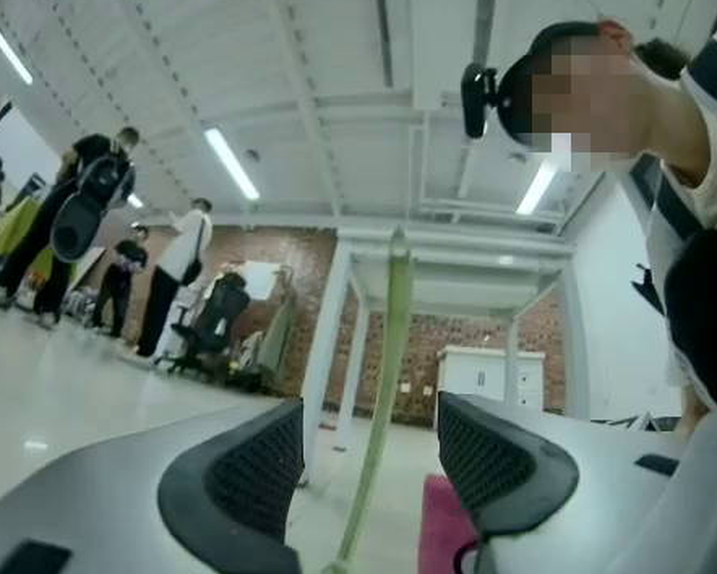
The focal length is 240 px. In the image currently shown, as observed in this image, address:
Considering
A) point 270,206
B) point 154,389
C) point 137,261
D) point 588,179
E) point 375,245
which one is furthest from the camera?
point 270,206

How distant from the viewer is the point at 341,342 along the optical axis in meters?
2.918

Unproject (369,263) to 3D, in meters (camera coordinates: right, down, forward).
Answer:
(0.039, -0.087, 0.903)

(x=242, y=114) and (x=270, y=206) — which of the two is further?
(x=270, y=206)

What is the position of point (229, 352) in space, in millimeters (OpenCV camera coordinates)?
(-1424, 735, 2516)

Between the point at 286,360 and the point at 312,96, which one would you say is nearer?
the point at 312,96

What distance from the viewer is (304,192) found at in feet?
12.038

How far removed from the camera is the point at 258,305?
327.2 centimetres

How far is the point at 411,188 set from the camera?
3.108 meters

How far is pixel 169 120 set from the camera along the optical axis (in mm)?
2632

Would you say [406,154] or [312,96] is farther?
[406,154]

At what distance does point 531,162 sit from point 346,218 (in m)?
2.669

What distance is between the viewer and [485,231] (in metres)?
3.198

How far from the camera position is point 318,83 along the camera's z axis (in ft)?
6.900

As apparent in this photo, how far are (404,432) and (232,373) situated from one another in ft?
5.742

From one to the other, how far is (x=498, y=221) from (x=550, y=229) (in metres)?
0.886

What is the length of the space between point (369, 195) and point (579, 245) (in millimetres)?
3068

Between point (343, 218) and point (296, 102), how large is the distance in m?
1.782

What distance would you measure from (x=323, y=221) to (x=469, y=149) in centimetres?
231.6

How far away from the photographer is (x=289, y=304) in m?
2.807

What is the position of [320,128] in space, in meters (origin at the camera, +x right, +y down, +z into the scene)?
(-0.464, -1.875, 2.579)

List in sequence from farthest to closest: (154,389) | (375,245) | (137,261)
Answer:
(137,261), (154,389), (375,245)

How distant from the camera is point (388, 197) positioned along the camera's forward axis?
3.474 m
